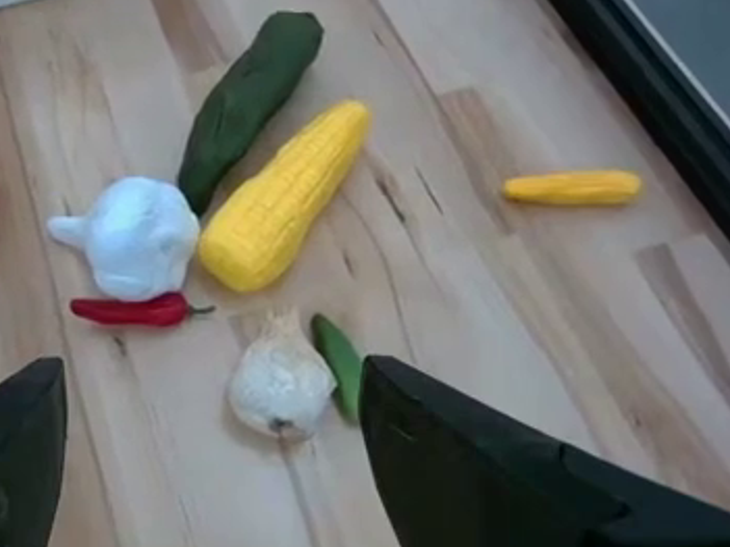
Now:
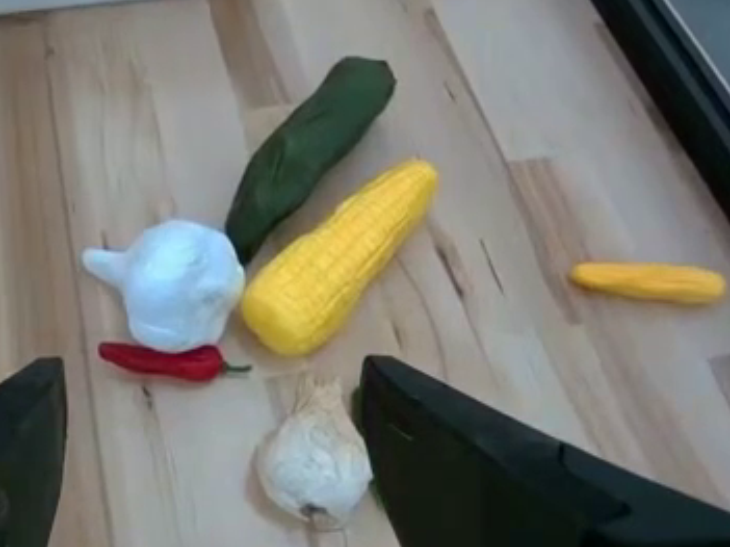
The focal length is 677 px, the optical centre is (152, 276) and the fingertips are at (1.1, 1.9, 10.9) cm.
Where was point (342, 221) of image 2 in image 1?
[283, 163]
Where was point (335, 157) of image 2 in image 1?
[274, 105]
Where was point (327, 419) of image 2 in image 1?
[286, 341]
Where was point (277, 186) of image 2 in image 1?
[221, 138]
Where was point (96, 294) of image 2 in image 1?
[64, 257]
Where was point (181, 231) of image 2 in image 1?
[134, 187]
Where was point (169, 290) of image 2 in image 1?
[127, 239]
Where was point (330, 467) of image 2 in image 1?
[292, 383]
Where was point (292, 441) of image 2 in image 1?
[254, 364]
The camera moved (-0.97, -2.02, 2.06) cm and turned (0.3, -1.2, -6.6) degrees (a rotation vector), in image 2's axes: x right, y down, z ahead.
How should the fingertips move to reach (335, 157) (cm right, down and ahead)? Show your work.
Same point in image 1: (274, 105)
Lens distortion: small
With the camera's turn undone = (274, 105) rotated by (-0.3, 1.2, 6.6) degrees = (307, 124)
Disparity in y = 124 - 157 = -33 px
Pixels from centre = 124 - 276 = -152 px
Depth = (focal length * move down - pixels from centre * move ahead) / disparity = (677 * (-2.02) - (-152) * 2.06) / (-33) = (-1367.54 - (-313.12)) / (-33) = -1054.42 / (-33) = 32.0 cm
Right of the camera = (x - centre x) * depth / focal length = (335 - 152) * 32.0 / 677 = 8.6 cm
Down from the camera = (y - centre y) * depth / focal length = (157 - 276) * 32.0 / 677 = -5.6 cm
Offset = (right, down, depth) - fingertips = (8.6, -5.6, 32.0) - (1.1, 1.9, 10.9) = (7.5, -7.5, 21.1) cm
Would closing now pinch that exact spot? no
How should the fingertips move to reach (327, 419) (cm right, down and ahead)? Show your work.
Same point in image 1: (286, 341)
Lens distortion: small
With the camera's turn undone = (286, 341) rotated by (-0.3, 1.2, 6.6) degrees = (292, 361)
Disparity in y = 361 - 419 = -58 px
Pixels from centre = 361 - 276 = 85 px
Depth = (focal length * move down - pixels from centre * move ahead) / disparity = (677 * (-2.02) - 85 * 2.06) / (-58) = (-1367.54 - 175.1) / (-58) = -1542.64 / (-58) = 26.6 cm
Right of the camera = (x - centre x) * depth / focal length = (327 - 152) * 26.6 / 677 = 6.9 cm
Down from the camera = (y - centre y) * depth / focal length = (419 - 276) * 26.6 / 677 = 5.6 cm
Offset = (right, down, depth) - fingertips = (6.9, 5.6, 26.6) - (1.1, 1.9, 10.9) = (5.8, 3.7, 15.7) cm
Would closing now pinch that exact spot? no
